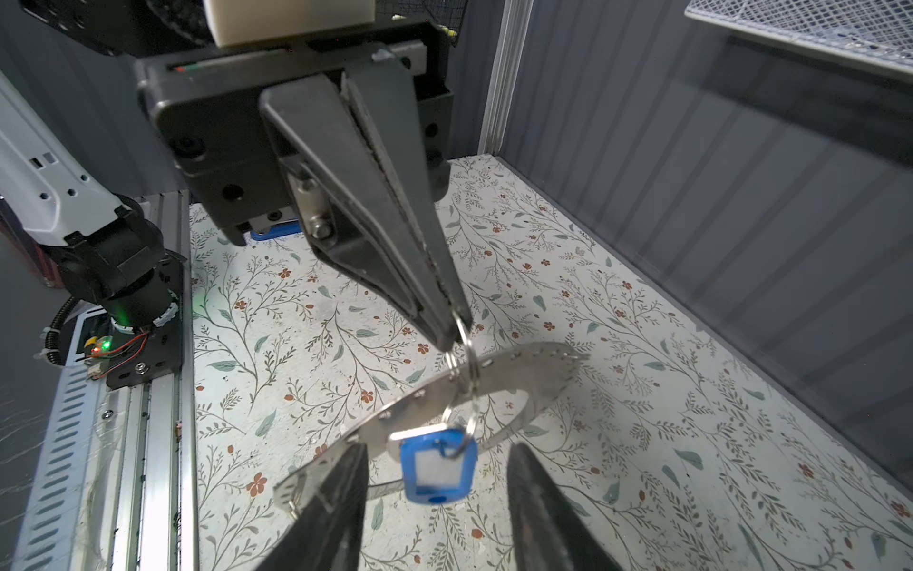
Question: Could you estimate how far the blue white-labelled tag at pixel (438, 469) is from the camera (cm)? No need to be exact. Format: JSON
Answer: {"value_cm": 9}

